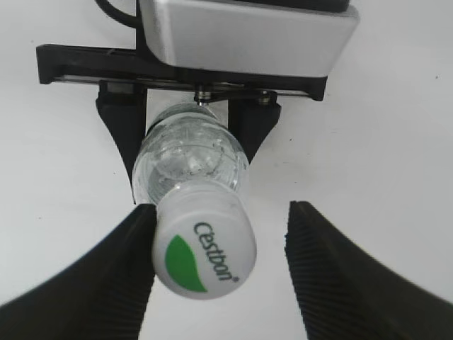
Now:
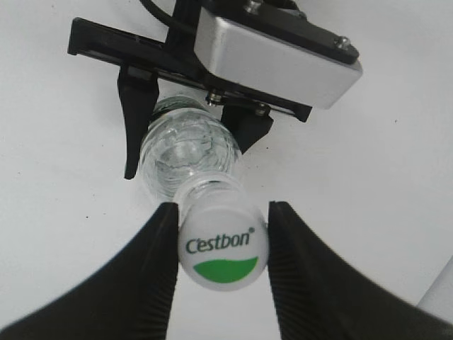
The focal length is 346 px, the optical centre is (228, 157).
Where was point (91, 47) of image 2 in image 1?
[62, 70]
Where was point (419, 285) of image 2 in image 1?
out of view
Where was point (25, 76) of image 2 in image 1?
[22, 117]
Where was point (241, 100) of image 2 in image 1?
[238, 92]
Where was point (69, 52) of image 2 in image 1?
[40, 81]
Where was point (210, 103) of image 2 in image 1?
[200, 102]
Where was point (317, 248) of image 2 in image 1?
on the gripper
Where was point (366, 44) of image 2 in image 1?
out of view
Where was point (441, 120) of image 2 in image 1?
out of view
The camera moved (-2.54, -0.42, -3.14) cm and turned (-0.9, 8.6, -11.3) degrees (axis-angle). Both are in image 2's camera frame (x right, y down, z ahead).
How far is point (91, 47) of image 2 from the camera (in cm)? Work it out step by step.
Match in image 1: (62, 70)
Lens distortion: small
With the camera's turn undone = (62, 70) rotated by (0.9, -8.6, 11.3) degrees = (16, 17)
Shift in x = 16 - 91 = -75 px
Pixels from centre = 16 - 228 = -212 px
Depth = (focal length · move right - pixels from centre · move ahead) / shift = (346 · (-2.54) - (-212) · (-3.14)) / (-75) = (-878.84 - 665.68) / (-75) = -1544.52 / (-75) = 20.6 cm
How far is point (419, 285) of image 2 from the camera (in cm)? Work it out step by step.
Match in image 1: out of view, so can't triangulate
Depth by eye ≈ 40.4 cm
